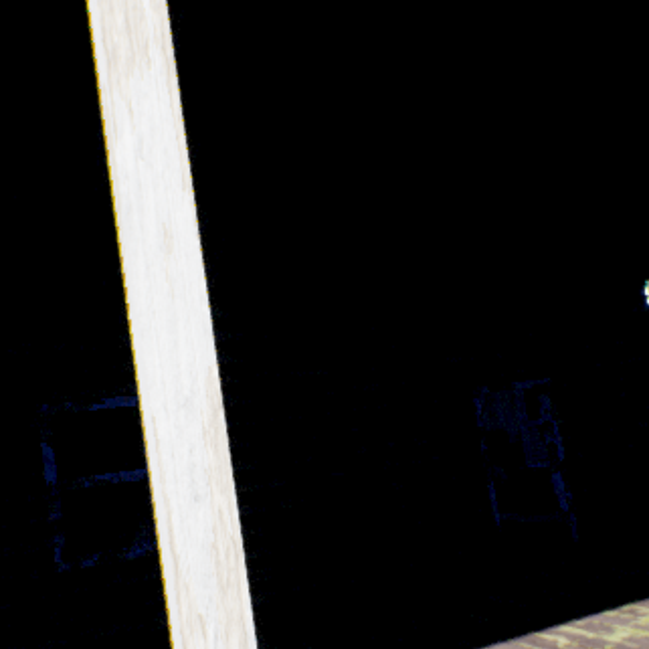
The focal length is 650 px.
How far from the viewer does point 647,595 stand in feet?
18.0

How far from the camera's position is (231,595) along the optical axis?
5.30 ft

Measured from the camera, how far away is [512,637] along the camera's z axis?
4838mm

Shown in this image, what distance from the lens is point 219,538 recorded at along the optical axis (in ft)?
5.40

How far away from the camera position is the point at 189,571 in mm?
1597

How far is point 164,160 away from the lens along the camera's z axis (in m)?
1.87
